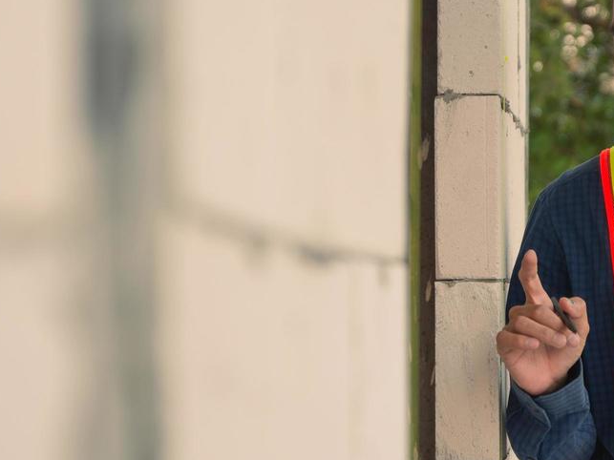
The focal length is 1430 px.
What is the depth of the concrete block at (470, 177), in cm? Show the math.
Edges: (468, 96), (470, 279)
True span ≈ 37.2 cm
Span in the image = √((470 − 468)² + (279 − 96)²) = 183 px
Depth = focal length × true span ÷ span in the image = 1430 × 37.2 ÷ 183 = 290.7 cm
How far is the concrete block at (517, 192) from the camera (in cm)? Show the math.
Edges: (512, 112), (510, 275)
True span ≈ 38.2 cm
Span in the image = √((512 − 510)² + (275 − 112)²) = 163 px
Depth = focal length × true span ÷ span in the image = 1430 × 38.2 ÷ 163 = 335.1 cm
